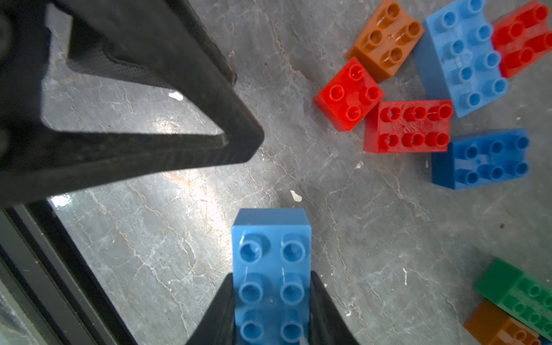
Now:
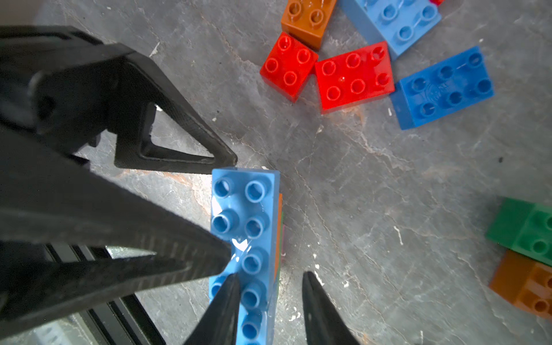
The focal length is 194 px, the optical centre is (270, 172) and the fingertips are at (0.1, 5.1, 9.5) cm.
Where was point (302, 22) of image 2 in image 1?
[378, 53]
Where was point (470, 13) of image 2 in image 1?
[518, 91]
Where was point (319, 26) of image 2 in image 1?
[393, 64]
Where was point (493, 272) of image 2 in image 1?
[469, 315]
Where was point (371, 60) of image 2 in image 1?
[435, 117]
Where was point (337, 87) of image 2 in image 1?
[397, 135]
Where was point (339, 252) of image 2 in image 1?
[349, 284]
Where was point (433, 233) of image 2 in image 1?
[433, 278]
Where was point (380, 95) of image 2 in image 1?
[432, 151]
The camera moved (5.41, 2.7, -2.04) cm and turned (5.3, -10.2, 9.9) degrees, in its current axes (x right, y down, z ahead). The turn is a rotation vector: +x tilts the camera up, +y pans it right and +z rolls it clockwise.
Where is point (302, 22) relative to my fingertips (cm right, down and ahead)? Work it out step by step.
Match in image 1: (378, 53)
Lens distortion: small
Without the rotation = (378, 53) rotated by (-5.3, 10.2, -9.9) degrees = (397, 45)
Shift in x = 397 - 302 = 95 px
Pixels from centre = 397 - 270 = 127 px
Depth = (focal length * move right - pixels from centre * move ahead) / shift = (194 * 5.41 - 127 * (-2.04)) / 95 = (1049.54 - (-259.08)) / 95 = 1308.62 / 95 = 13.8 cm
Right of the camera ≈ 2.3 cm
Down from the camera ≈ -10.0 cm
Offset = (right, down, depth) - fingertips = (2.3, -10.0, 13.8) - (0.1, 5.1, 9.5) = (2.2, -15.1, 4.3) cm
If I closed now, would that point be between the fingertips? no
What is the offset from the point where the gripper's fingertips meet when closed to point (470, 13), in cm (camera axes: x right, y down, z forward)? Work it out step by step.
Match in image 1: (518, 91)
Lens distortion: small
Without the rotation = (518, 91) rotated by (-5.3, 10.2, -9.9) degrees = (595, 37)
Shift in x = 595 - 470 = 125 px
Pixels from centre = 595 - 270 = 325 px
Depth = (focal length * move right - pixels from centre * move ahead) / shift = (194 * 5.41 - 325 * (-2.04)) / 125 = (1049.54 - (-663)) / 125 = 1712.54 / 125 = 13.7 cm
Right of the camera ≈ 14.2 cm
Down from the camera ≈ -10.5 cm
Offset = (right, down, depth) - fingertips = (14.2, -10.5, 13.7) - (0.1, 5.1, 9.5) = (14.1, -15.6, 4.2) cm
If I closed now, would that point be between the fingertips? no
